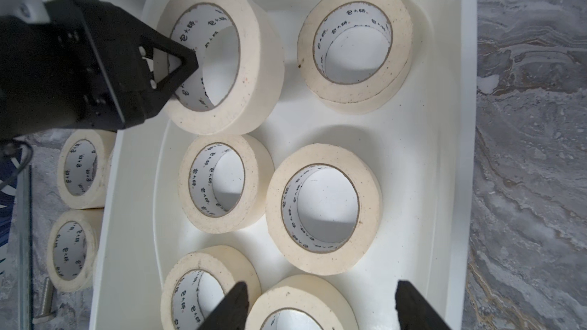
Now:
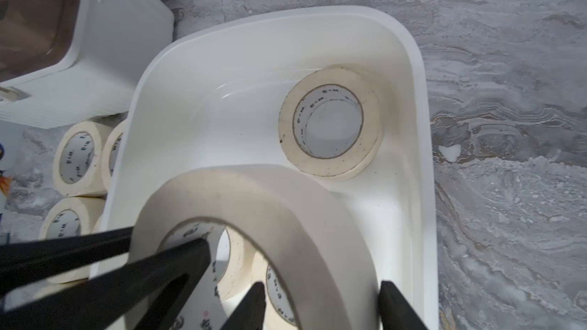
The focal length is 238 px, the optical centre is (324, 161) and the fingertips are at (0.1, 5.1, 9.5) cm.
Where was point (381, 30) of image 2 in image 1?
out of view
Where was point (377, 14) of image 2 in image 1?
out of view
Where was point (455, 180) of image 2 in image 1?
[488, 114]
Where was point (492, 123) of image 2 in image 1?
[539, 50]
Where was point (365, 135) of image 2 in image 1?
[393, 58]
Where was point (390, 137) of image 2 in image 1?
[421, 64]
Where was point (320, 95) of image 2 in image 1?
[344, 17]
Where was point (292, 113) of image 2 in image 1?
[313, 35]
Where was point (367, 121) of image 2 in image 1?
[396, 42]
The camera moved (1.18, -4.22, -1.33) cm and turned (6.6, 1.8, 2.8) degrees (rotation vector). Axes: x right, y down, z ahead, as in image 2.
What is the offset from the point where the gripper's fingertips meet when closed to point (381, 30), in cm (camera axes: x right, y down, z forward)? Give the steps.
In image 1: out of view, so can't triangulate
Estimated depth: about 21.9 cm
Right of the camera: about 5.3 cm
Down from the camera: about -11.2 cm
From the fingertips = (right, down, depth) - fingertips = (5.3, -11.2, 21.9) - (0.1, 5.1, 9.5) = (5.2, -16.3, 12.4) cm
Is that point where the fingertips would close? no
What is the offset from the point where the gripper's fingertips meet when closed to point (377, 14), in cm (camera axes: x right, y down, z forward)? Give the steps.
In image 1: out of view, so can't triangulate
Estimated depth: about 21.3 cm
Right of the camera: about 4.8 cm
Down from the camera: about -12.3 cm
From the fingertips = (right, down, depth) - fingertips = (4.8, -12.3, 21.3) - (0.1, 5.1, 9.5) = (4.7, -17.4, 11.8) cm
Is that point where the fingertips would close? no
